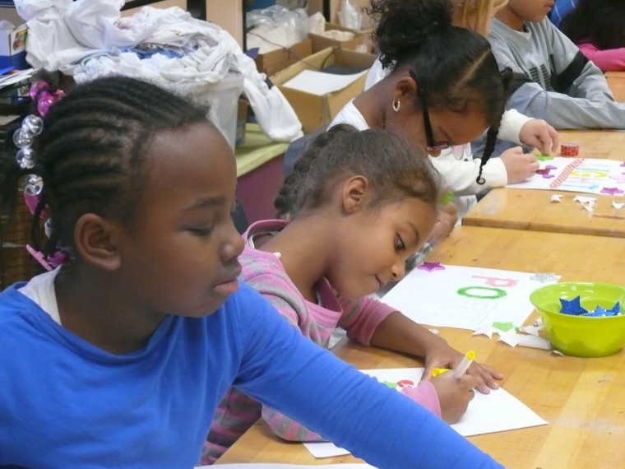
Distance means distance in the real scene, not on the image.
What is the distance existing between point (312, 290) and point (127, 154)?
0.61m

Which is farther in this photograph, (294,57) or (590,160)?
(294,57)

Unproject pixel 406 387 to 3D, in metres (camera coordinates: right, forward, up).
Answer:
(0.13, 1.21, -0.21)

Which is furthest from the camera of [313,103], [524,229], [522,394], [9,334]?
[313,103]

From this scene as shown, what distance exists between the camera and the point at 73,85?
0.83 meters

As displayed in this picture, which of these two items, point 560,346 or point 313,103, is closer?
point 560,346

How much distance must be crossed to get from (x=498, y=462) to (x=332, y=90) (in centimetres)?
293

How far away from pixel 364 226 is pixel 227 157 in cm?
53

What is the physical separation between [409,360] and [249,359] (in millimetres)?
447

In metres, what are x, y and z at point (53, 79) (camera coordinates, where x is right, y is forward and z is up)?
(-0.26, 0.90, 0.16)

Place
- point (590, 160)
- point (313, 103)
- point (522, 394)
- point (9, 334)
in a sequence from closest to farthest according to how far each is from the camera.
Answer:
1. point (9, 334)
2. point (522, 394)
3. point (590, 160)
4. point (313, 103)

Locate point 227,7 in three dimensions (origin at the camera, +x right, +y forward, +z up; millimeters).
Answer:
(-382, 3994, 1017)

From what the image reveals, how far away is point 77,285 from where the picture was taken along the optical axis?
810 millimetres

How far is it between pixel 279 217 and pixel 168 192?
0.76 meters

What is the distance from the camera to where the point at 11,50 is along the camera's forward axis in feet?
8.42

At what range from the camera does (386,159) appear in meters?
1.33

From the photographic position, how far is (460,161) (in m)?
2.18

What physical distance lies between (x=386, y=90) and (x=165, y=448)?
1.19 meters

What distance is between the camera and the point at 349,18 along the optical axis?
16.0 ft

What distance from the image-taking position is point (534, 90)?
2768mm

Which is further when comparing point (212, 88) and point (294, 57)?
point (294, 57)

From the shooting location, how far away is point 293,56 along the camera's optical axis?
419cm

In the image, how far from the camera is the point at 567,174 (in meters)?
2.23
